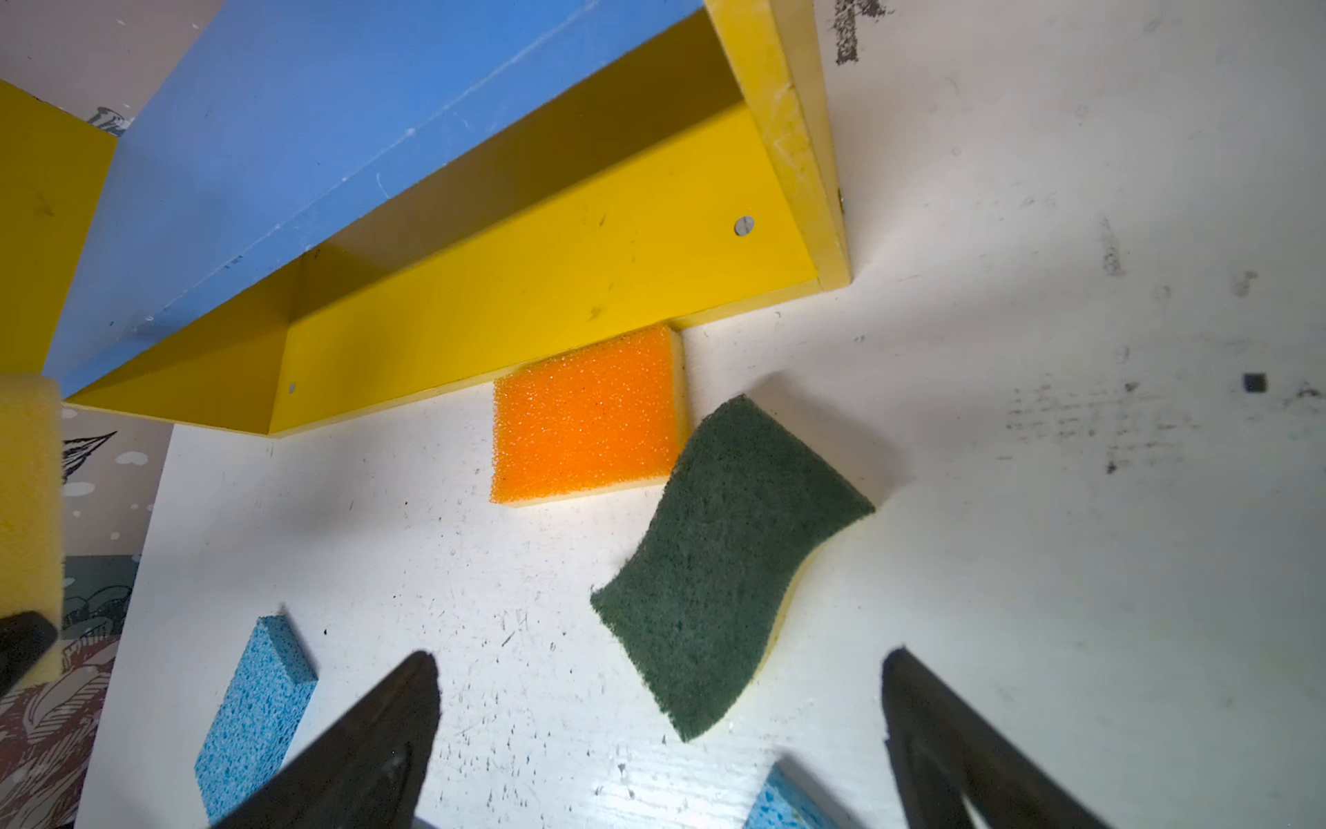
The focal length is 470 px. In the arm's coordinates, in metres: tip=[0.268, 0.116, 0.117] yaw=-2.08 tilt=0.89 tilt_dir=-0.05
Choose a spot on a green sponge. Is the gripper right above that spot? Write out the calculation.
Green sponge: pixel (724, 559)
Going straight down, the gripper lands at: (794, 623)
Offset right in the image ~ -0.019 m
Offset up in the image ~ 0.022 m
Image right, in the arm's axes = (cos(yaw), sin(yaw)) = (cos(-2.08), sin(-2.08)) = (-0.487, -0.873)
Image up, in the arm's axes = (-sin(yaw), cos(yaw)) = (0.873, -0.487)
Move = offset right * image right + offset up * image up = -0.019 * (-0.487, -0.873) + 0.022 * (0.873, -0.487) = (0.028, 0.006) m
Goal = tip + move = (0.268, 0.116) + (0.028, 0.006) = (0.296, 0.122) m
Distance to move = sqrt(0.028**2 + 0.006**2) = 0.029 m
Lined up (within 0.02 m)? 0.029 >= 0.02, so no
